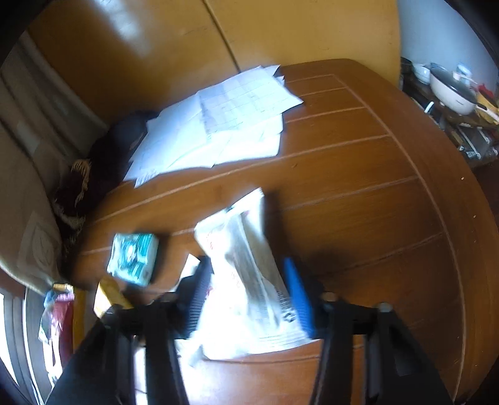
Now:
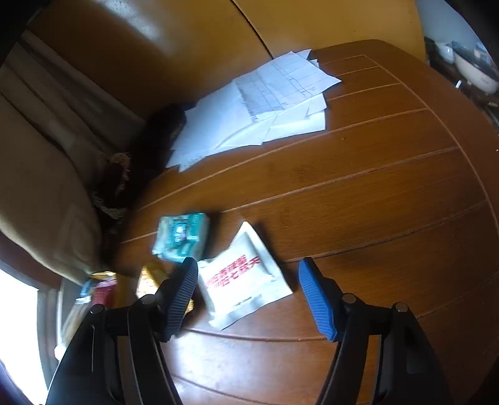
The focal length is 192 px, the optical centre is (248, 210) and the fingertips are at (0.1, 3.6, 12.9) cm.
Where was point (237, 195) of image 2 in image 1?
[185, 218]
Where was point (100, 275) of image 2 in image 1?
[61, 287]
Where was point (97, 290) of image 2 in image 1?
[56, 303]
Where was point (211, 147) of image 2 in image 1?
[166, 164]
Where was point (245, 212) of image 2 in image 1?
[192, 236]
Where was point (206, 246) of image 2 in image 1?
[155, 268]
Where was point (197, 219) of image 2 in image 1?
[147, 240]
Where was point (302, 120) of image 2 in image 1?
[255, 142]
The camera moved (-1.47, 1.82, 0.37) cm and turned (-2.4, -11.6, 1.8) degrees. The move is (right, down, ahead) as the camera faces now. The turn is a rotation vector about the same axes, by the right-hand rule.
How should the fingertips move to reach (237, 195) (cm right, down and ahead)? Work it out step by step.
Match in image 1: (185, 218)
Lens distortion: small
With the camera's turn undone = (185, 218) rotated by (2.4, 11.6, -1.8) degrees = (226, 211)
Shift in y = 211 − 195 = 16 px
Pixels from centre = 211 − 210 = 1 px
Depth = (focal length × move down − pixels from centre × move ahead) / shift = (192 × 1.82 − 1 × 0.37) / 16 = (349.44 − 0.37) / 16 = 349.07 / 16 = 21.8 cm
Right of the camera = (x − centre x) × depth / focal length = (237 − 248) × 21.8 / 192 = -1.2 cm
Down from the camera = (y − centre y) × depth / focal length = (195 − 210) × 21.8 / 192 = -1.7 cm
Offset = (right, down, depth) − fingertips = (-1.2, -1.7, 21.8) − (0.1, 3.6, 12.9) = (-1.3, -5.3, 8.9) cm
Between the fingers? no
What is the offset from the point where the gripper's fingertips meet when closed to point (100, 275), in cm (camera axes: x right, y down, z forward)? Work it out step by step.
Match in image 1: (61, 287)
Lens distortion: too large to triangulate
Depth ≈ 22.2 cm
Right of the camera ≈ -23.2 cm
Down from the camera ≈ 10.3 cm
Offset = (right, down, depth) − fingertips = (-23.2, 10.3, 22.2) − (0.1, 3.6, 12.9) = (-23.3, 6.7, 9.3) cm
Between the fingers? no
